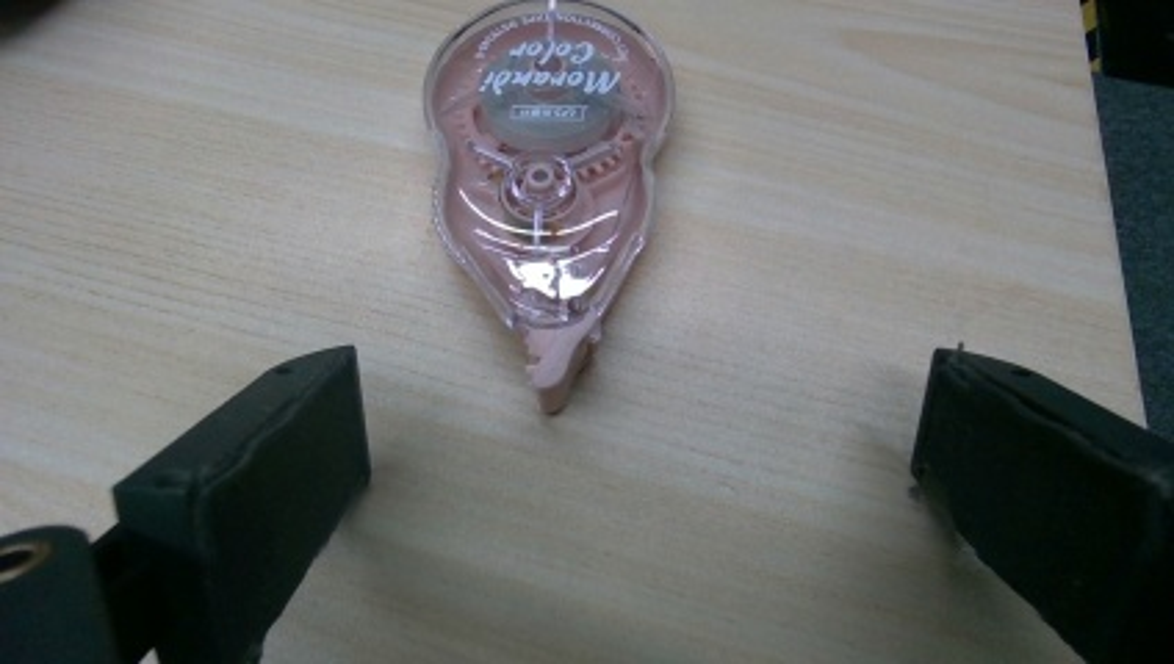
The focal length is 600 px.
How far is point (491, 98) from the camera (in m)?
0.116
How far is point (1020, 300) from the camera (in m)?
0.115
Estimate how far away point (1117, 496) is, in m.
0.059
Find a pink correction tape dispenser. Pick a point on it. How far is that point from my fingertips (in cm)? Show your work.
Where the fingertips would meet: at (633, 377), depth ≈ 11.2 cm
Pink correction tape dispenser: at (549, 87), depth ≈ 11.7 cm
Ahead = object depth - fingertip depth = 11.7 - 11.2 = 0.5 cm
Right of the fingertips ≈ -1.6 cm
Down from the fingertips ≈ -5.6 cm
Total distance = √(ahead² + right² + down²) = √(0.5² + (-1.6)² + (-5.6)²) = 5.8 cm
